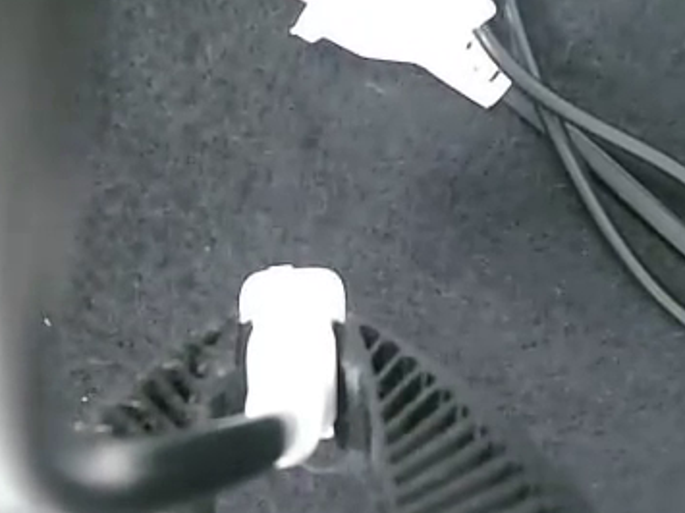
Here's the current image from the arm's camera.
Between the corded plug at [294, 388] and the spot at [230, 137], the one that comes first in depth is the corded plug at [294, 388].
Relative to the camera, the spot at [141, 201] sits at a depth of 169 mm.
A string stretched from the spot at [230, 137] to the corded plug at [294, 388] would measure 65 mm.
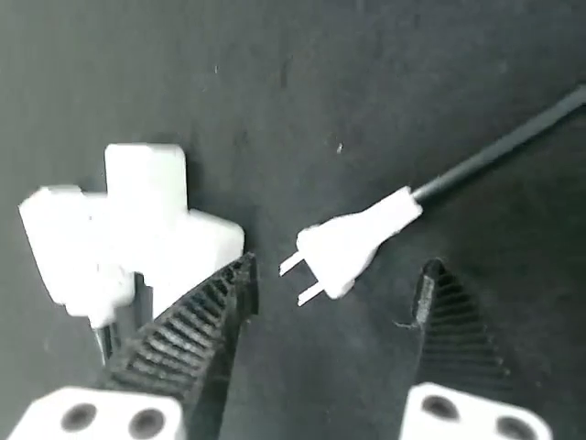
Between the spot at [255, 237] and the white two-prong plug at [352, 246], the one that comes first in depth is the white two-prong plug at [352, 246].
Relative to the camera, the white outlet sockets at [129, 230] sits at a depth of 179 mm.
A string stretched from the spot at [516, 289] to the white two-prong plug at [352, 246] would measure 49 mm.
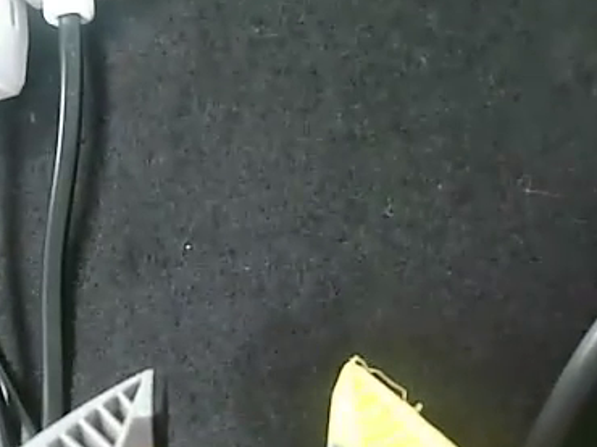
Between the spot at [23, 102] and the spot at [442, 270], the one that comes first in depth is the spot at [442, 270].
Relative to the camera, the spot at [326, 312] sits at a depth of 149 mm.
A string stretched from the black counter at [375, 137] to the spot at [391, 257] would measure 25 mm.
